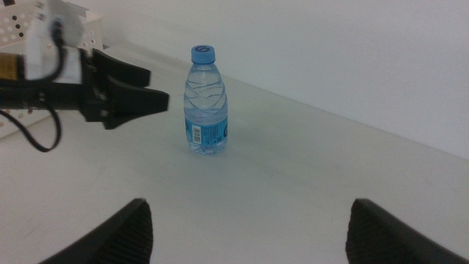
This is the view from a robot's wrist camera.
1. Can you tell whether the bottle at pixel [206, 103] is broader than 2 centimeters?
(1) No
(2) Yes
2
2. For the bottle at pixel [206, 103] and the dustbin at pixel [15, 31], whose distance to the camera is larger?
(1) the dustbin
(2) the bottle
1
